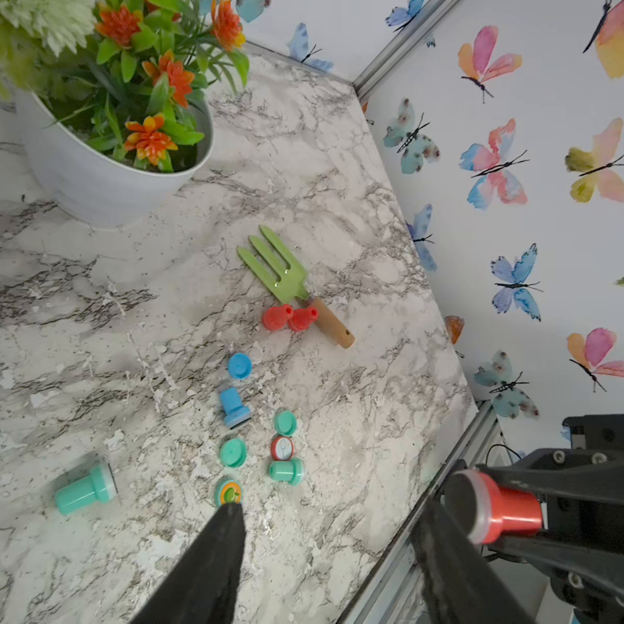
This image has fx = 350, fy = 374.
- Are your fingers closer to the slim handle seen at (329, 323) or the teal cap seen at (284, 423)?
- The teal cap.
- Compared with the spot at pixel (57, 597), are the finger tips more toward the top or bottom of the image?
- The finger tips are nearer the top of the image than the spot at pixel (57, 597).
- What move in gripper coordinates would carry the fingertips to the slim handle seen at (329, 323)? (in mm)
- Right by 1 millimetre / down by 130 millimetres / forward by 354 millimetres.
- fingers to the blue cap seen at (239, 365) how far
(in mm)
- 302 millimetres.
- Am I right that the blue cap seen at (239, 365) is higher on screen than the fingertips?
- Yes.
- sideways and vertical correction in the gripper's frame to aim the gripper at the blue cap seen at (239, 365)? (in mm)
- In the gripper frame, pointing the fingers straight at the blue cap seen at (239, 365) calls for a shift of 97 millimetres left and 127 millimetres down.
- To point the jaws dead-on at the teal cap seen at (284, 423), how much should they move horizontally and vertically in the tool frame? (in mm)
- The sideways and vertical offset from the gripper's axis to the teal cap seen at (284, 423) is 51 millimetres left and 195 millimetres down.
